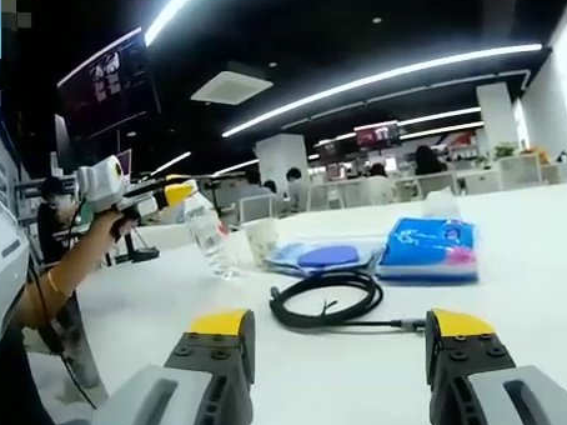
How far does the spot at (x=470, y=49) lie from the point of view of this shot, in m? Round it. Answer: Close to 2.69 m.
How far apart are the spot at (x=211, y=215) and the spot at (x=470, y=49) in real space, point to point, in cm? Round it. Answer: roughly 440 cm
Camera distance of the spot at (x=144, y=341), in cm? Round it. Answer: Depth: 26 cm.
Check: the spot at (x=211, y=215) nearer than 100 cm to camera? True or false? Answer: true
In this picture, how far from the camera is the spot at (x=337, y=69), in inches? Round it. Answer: Its depth is about 143 in.
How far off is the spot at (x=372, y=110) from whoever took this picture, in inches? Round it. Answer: The camera is 185 in from the spot at (x=372, y=110).
